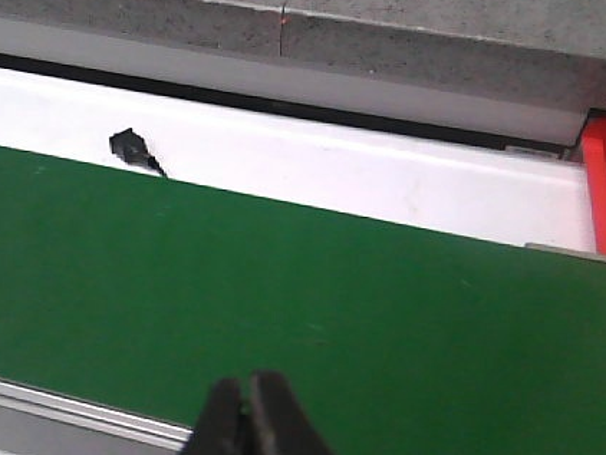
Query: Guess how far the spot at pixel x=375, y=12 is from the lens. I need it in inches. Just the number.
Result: 19.7
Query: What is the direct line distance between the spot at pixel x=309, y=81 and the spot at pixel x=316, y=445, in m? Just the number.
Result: 0.479
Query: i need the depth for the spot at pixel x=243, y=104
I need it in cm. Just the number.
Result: 57.5
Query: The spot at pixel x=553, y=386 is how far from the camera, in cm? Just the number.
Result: 32.3
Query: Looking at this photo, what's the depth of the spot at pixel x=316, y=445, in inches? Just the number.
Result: 3.5
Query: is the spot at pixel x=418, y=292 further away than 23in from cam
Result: No.
